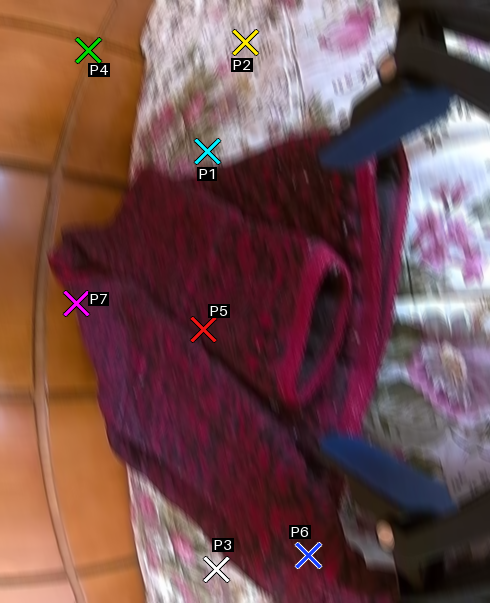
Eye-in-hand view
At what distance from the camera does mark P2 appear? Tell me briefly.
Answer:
Mark P2 sits about 0.342 m away.
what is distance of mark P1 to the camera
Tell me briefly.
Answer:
0.380 m, roughly.
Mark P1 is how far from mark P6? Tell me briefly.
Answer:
About 0.421 m.
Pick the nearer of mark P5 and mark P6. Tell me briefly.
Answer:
Going with mark P6.
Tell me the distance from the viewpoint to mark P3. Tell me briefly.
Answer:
It's roughly 0.299 m from the lens.
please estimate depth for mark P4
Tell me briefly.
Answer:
0.533 m from the camera.
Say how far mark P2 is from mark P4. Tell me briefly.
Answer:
Close to 0.487 m.
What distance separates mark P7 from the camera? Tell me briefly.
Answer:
Depth: 0.467 m.
